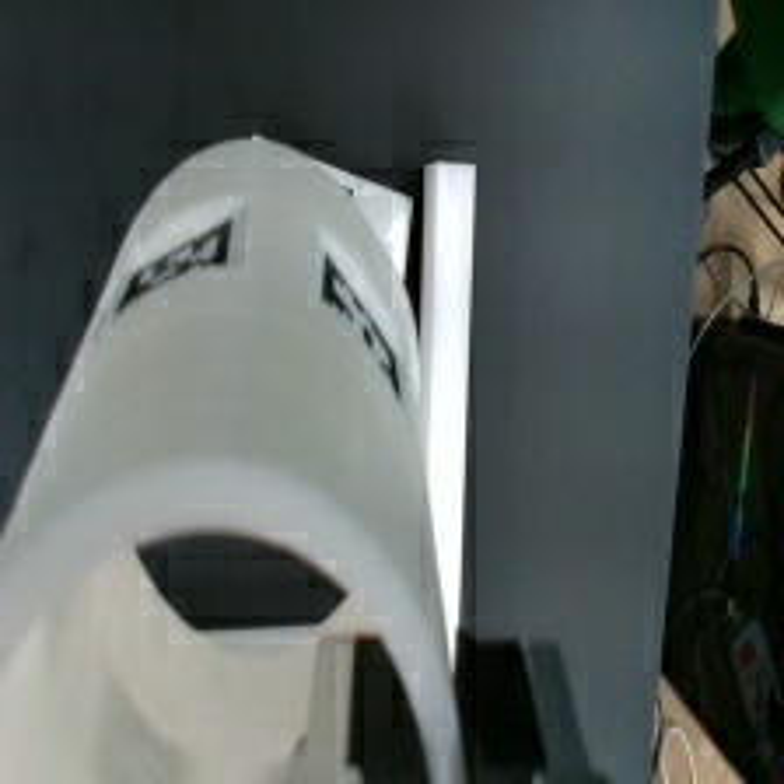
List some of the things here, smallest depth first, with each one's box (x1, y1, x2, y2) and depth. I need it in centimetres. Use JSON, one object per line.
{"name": "white rectangular bar", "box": [420, 164, 476, 662], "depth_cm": 28.0}
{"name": "green chair", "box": [704, 0, 784, 200], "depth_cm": 78.6}
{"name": "white power strip", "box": [732, 620, 780, 770], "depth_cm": 108.6}

